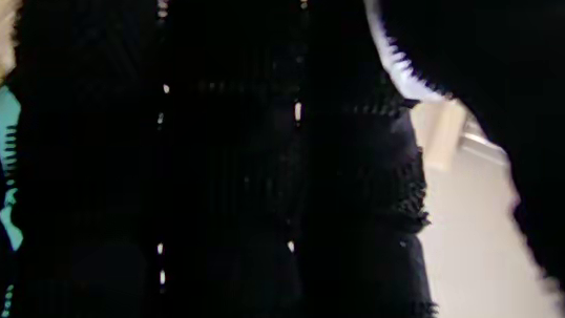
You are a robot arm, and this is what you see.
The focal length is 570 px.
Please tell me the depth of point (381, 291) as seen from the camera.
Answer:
about 4.0 inches
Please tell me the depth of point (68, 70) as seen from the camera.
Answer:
about 3.3 inches
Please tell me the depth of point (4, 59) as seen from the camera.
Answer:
about 14.7 inches
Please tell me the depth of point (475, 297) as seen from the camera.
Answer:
about 30.3 inches
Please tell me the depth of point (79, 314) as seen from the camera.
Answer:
about 3.4 inches
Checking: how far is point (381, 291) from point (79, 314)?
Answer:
about 1.9 inches
